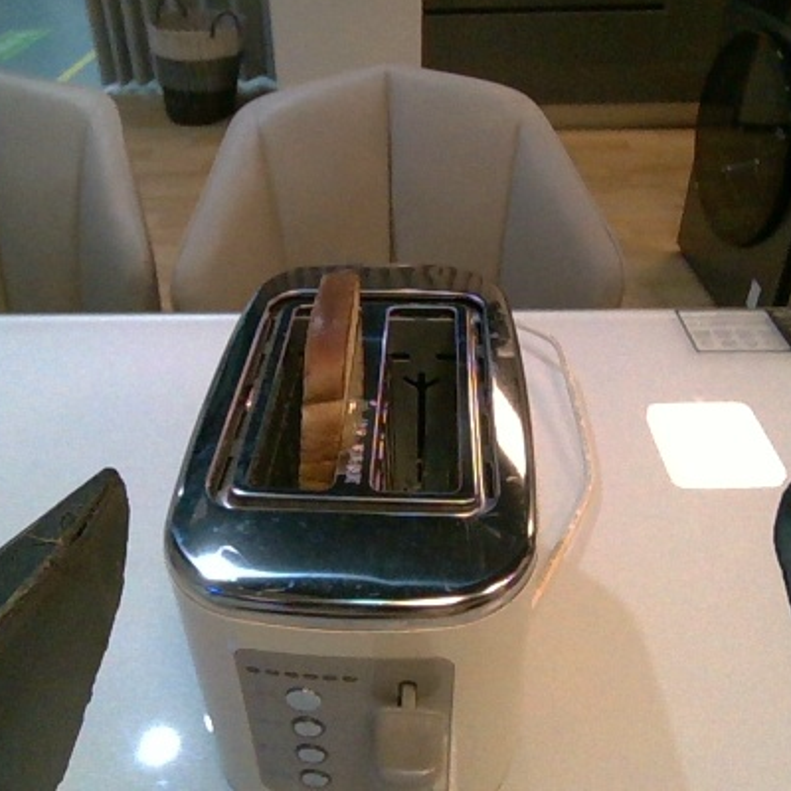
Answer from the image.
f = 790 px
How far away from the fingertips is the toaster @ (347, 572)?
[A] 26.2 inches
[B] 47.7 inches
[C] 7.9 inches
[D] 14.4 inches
[C]

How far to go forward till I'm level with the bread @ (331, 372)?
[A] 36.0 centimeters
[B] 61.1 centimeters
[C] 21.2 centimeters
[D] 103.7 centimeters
[C]

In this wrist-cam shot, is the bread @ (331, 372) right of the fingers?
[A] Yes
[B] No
[B]

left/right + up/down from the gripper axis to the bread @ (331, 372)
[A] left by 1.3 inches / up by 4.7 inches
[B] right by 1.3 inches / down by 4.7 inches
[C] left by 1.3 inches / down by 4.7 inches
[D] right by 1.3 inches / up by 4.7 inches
[C]

